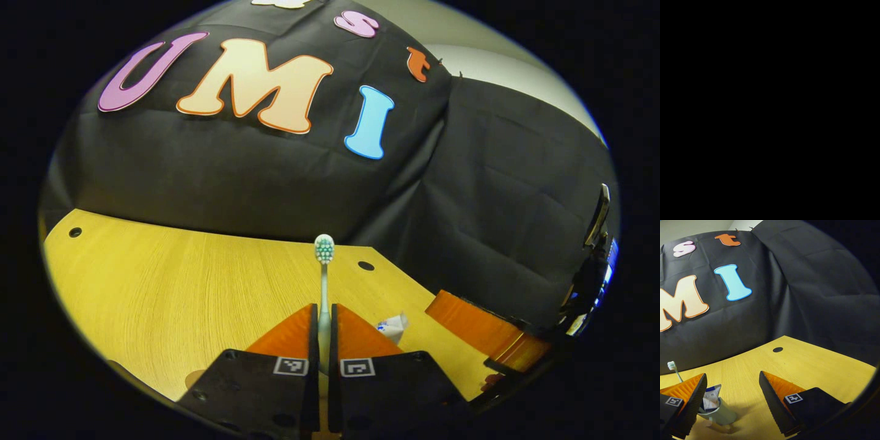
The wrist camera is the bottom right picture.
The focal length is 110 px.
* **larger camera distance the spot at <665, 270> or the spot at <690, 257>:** the spot at <690, 257>
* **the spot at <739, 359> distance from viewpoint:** 19.5 inches
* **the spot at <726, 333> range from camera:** 20.2 inches
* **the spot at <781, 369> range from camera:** 13.7 inches
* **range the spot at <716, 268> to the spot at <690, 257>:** 8.4 inches
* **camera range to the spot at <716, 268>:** 17.6 inches
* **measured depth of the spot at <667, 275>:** 11.3 inches
